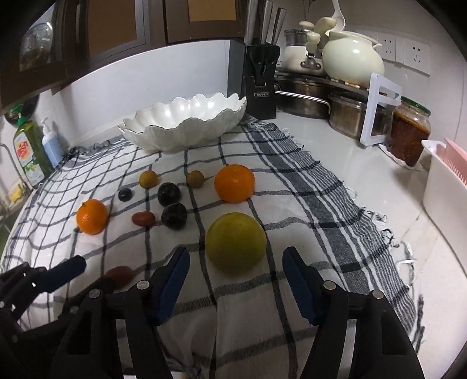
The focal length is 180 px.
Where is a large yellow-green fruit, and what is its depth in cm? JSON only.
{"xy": [235, 243], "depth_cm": 12.1}
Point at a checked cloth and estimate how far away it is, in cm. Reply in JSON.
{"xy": [292, 181], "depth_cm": 22.5}
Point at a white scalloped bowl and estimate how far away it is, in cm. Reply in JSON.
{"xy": [187, 122], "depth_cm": 24.0}
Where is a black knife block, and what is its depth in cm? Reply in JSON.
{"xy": [261, 84], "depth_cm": 36.9}
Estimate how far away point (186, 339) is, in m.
0.096
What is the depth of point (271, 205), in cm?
19.4
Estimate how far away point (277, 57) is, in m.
0.305
